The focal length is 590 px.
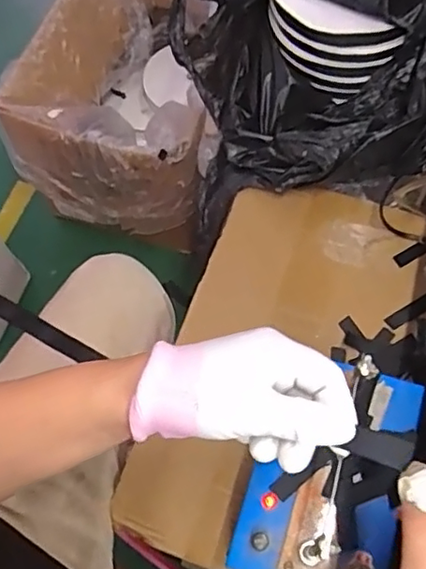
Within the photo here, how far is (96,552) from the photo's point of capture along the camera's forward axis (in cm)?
52.2

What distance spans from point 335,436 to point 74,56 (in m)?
0.976

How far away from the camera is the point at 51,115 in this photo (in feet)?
3.209

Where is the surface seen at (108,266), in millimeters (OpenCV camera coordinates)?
(-123, -21, 700)

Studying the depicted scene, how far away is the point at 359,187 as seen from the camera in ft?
2.414

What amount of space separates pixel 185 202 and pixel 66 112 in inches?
9.71

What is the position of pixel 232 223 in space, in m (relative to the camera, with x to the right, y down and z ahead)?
(0.023, -0.070, 0.687)

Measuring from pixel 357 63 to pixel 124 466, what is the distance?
524 mm

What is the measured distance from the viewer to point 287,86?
728 mm

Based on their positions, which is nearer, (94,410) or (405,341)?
(94,410)

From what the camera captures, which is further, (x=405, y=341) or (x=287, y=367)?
(x=405, y=341)

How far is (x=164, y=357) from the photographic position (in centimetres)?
32.8

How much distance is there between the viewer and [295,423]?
1.050 feet

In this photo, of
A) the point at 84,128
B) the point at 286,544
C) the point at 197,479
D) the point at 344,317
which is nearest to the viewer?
the point at 286,544

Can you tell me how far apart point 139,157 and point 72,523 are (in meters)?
0.586

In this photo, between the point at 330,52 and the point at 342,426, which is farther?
the point at 330,52

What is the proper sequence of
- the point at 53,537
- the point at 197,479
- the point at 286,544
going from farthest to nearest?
the point at 197,479, the point at 53,537, the point at 286,544

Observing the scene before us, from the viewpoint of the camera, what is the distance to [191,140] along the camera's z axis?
92.5 centimetres

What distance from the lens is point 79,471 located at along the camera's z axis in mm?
529

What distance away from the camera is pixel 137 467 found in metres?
0.580

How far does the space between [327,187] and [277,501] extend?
391mm

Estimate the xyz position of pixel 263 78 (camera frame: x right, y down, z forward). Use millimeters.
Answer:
(63, -257, 745)

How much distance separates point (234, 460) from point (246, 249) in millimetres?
235
